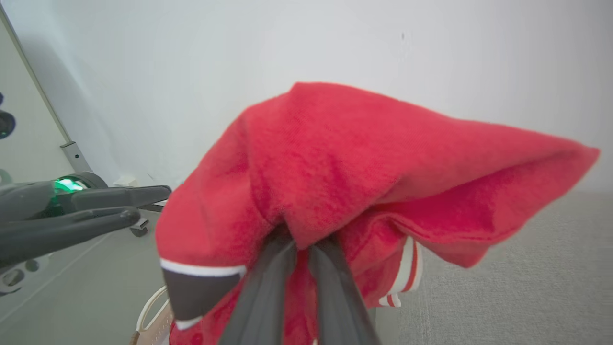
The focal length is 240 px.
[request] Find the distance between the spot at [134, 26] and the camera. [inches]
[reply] 23.9 inches
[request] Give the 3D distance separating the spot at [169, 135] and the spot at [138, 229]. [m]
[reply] 0.392 metres
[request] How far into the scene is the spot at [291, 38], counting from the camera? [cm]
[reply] 52.1 centimetres
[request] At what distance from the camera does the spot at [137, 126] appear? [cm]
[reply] 80.3 centimetres
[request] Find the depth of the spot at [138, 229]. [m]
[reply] 0.876 metres
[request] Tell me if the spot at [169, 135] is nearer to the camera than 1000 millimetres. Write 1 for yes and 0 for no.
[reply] 1
